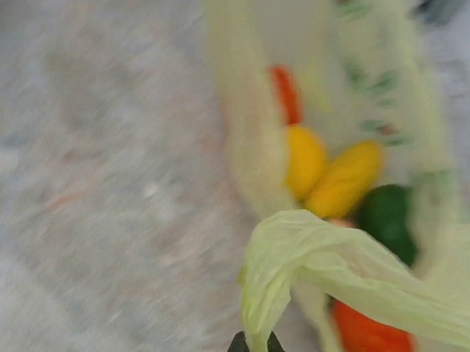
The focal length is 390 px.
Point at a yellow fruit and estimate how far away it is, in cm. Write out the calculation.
Position in the image: (308, 155)
Edge pixels: (305, 196), (306, 127)
Size in the image = sqrt((306 - 305)^2 + (196 - 127)^2) = 69 px
Real size ≈ 6.4 cm
Depth = focal length * real size / size in the image = 390 * 6.4 / 69 = 36.2 cm
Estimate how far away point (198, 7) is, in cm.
50.1
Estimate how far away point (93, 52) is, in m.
0.397
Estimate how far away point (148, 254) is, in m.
0.301
